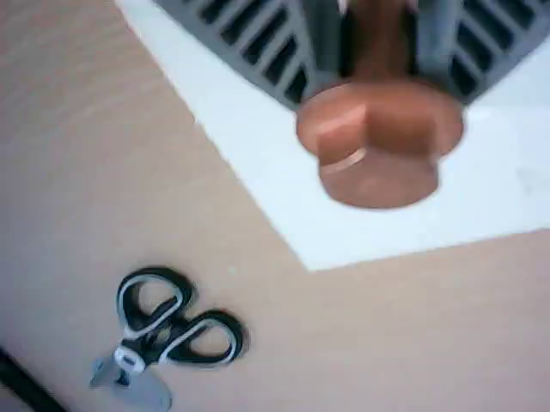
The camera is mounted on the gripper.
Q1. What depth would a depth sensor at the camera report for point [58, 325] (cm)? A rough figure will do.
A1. 24 centimeters

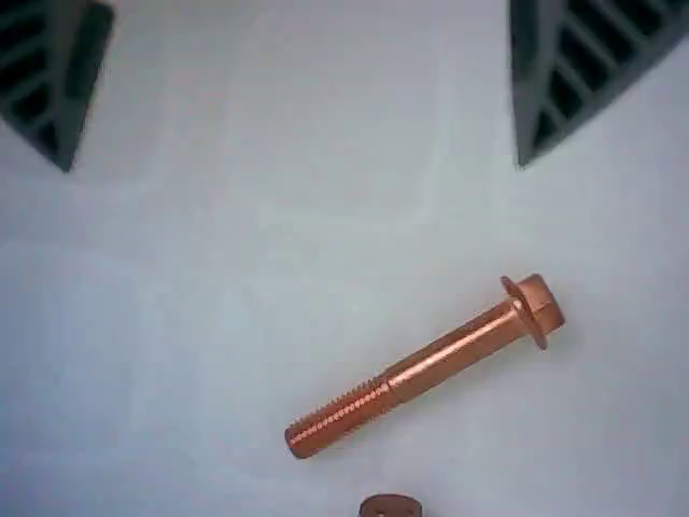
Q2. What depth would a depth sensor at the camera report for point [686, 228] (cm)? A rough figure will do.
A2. 26 centimeters

